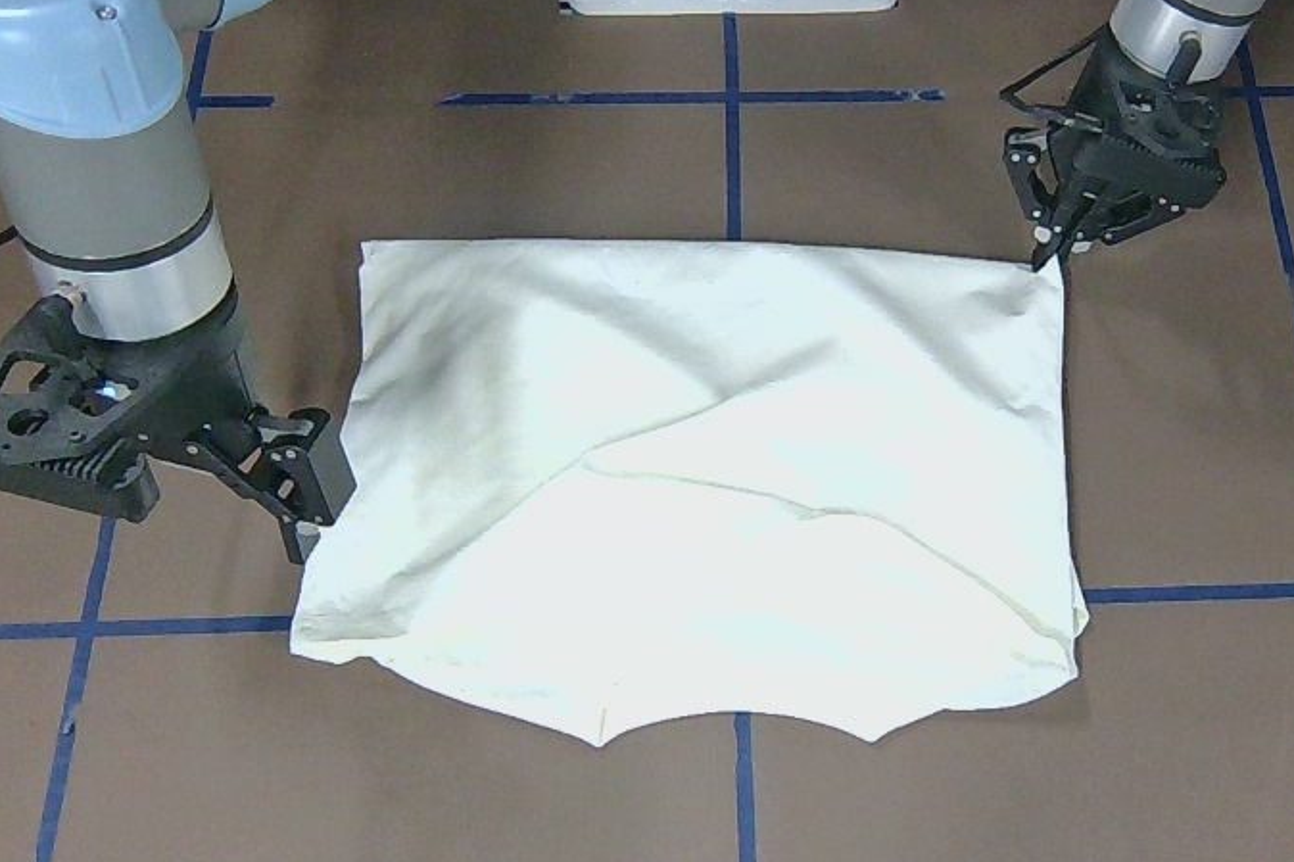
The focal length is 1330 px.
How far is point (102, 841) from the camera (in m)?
0.756
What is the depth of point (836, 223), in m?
0.960
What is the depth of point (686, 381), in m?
0.876
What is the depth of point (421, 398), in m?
0.851
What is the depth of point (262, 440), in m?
0.637
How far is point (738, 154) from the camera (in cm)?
97.3
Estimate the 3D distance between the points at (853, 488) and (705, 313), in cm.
16.1
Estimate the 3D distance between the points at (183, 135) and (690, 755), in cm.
44.5
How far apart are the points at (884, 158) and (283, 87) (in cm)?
44.7
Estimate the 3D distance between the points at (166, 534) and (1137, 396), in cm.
64.2
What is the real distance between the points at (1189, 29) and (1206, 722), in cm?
41.2
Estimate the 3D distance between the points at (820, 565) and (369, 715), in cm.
28.7
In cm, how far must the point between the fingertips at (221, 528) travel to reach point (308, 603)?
10.6
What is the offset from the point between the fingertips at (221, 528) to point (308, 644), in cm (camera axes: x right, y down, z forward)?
1.5, 7.5, 8.0
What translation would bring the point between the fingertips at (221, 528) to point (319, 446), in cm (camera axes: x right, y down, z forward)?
7.9, -4.5, -6.8
